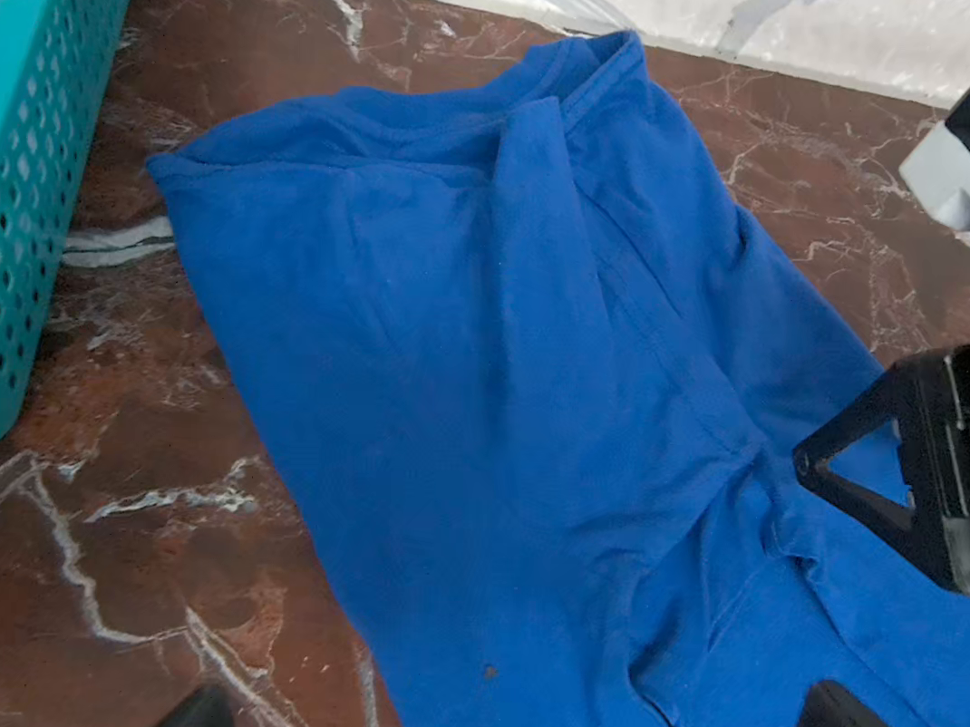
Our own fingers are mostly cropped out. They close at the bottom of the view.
1. Can you tell me how I should move the hand, sideways, vertically and forward or back, to get to the teal plastic basket @ (28,143)?
a) right by 157 mm, down by 61 mm and forward by 149 mm
b) left by 157 mm, down by 61 mm and forward by 149 mm
c) right by 157 mm, up by 61 mm and forward by 149 mm
d) left by 157 mm, up by 61 mm and forward by 149 mm
d
